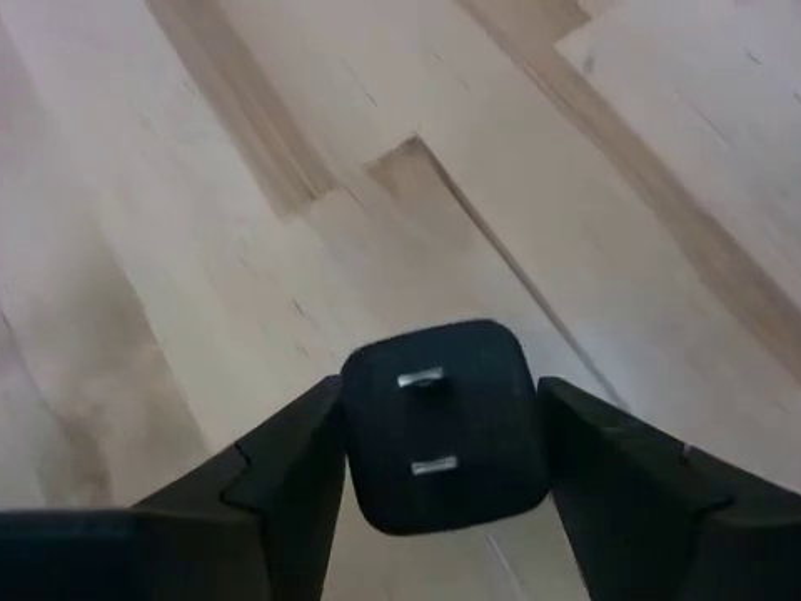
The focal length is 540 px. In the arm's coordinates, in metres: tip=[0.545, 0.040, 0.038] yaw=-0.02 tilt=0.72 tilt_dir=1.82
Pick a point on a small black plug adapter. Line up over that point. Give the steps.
Small black plug adapter: at (439, 424)
Going straight down, the gripper lands at: (444, 400)
Error right in the picture ≈ 0.002 m
Error up in the picture ≈ -0.007 m
Picture right, in the arm's axes = (cos(yaw), sin(yaw)) = (cos(-0.02), sin(-0.02)) = (1.000, -0.020)
Picture up, in the arm's axes = (-sin(yaw), cos(yaw)) = (0.020, 1.000)
Move = error right × picture right + error up × picture up = 0.002 × (1.000, -0.020) + (-0.007) × (0.020, 1.000) = (0.002, -0.007) m
Goal = tip + move = (0.545, 0.040) + (0.002, -0.007) = (0.547, 0.033) m
Distance to move = √(0.002² + (-0.007)²) = 0.007 m
Lined up already (within 0.02 m)? 0.007 < 0.02, so yes
